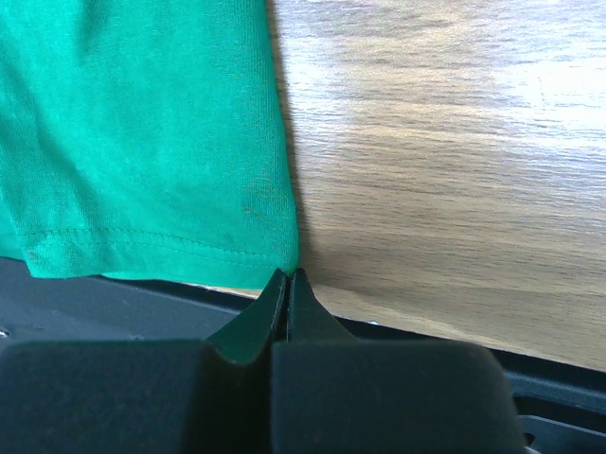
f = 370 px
quick check: the spot at pixel (347, 254) or the spot at pixel (469, 130) closer to cam? -> That's the spot at pixel (469, 130).
distance from camera to the spot at pixel (128, 432)? A rough figure will do. -> Somewhere near 3 cm.
Say how far the spot at pixel (347, 254) is from the spot at pixel (469, 130). A rough figure will do. -> roughly 6 cm
In this picture, how far from the camera is the spot at pixel (434, 193)? A rough figure will do. -> 12 cm, roughly.
Could you check which is nearer to the camera, the spot at pixel (311, 261) or the spot at pixel (383, 31)? -> The spot at pixel (383, 31) is closest.
How far away does the spot at pixel (26, 275) sit from the point where this was shot? A rough figure will do. -> The depth is 22 cm.
What distance is there between the spot at pixel (311, 261) and the spot at pixel (128, 432)? A rough figure will do. -> Just about 12 cm.
